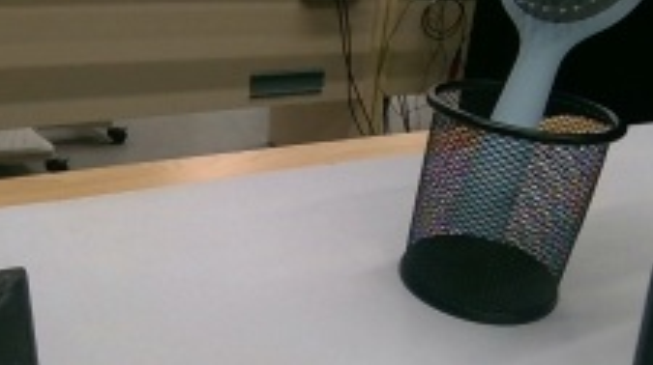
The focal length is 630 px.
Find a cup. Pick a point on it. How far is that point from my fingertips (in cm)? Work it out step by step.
Where the fingertips would meet: pixel (321, 293), depth ≈ 11.4 cm
Cup: pixel (509, 175), depth ≈ 27.1 cm
Ahead = object depth − fingertip depth = 27.1 − 11.4 = 15.7 cm
Right of the fingertips ≈ 9.4 cm
Down from the fingertips ≈ -4.1 cm
Total distance = √(ahead² + right² + down²) = √(15.7² + 9.4² + (-4.1)²) = 18.8 cm
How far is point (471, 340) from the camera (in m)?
0.292
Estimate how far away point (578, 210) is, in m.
0.287
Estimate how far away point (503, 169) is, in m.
0.271
